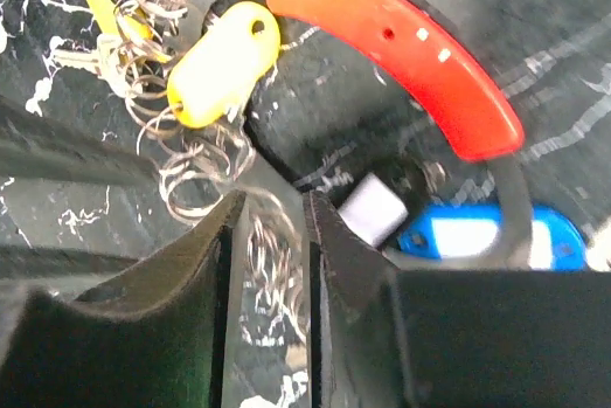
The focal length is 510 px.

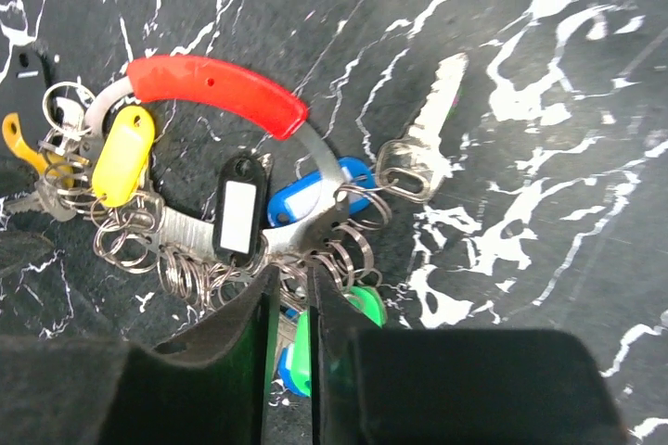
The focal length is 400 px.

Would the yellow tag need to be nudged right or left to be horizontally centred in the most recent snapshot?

Right

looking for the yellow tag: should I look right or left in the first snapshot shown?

Left

